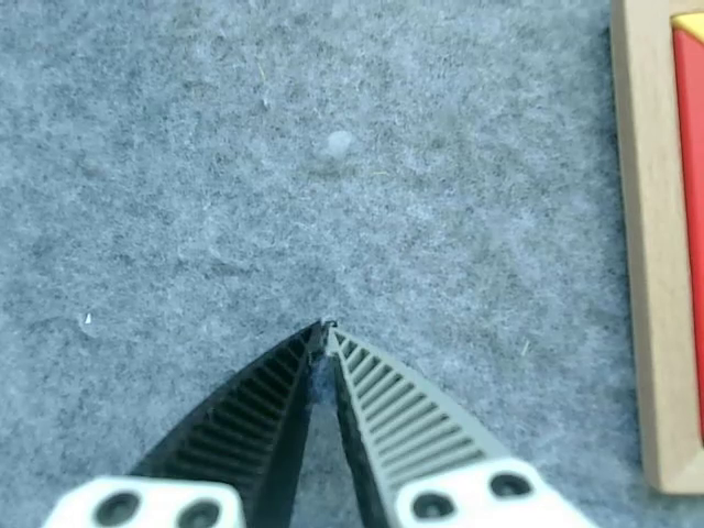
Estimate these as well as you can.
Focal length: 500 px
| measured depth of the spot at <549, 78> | 5 inches |
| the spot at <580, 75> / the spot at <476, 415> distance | 4 inches |
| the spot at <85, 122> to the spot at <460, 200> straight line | 4 inches |
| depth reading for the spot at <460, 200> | 5 inches |
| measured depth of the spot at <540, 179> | 5 inches |
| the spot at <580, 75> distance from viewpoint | 5 inches |
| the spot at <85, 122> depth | 6 inches |
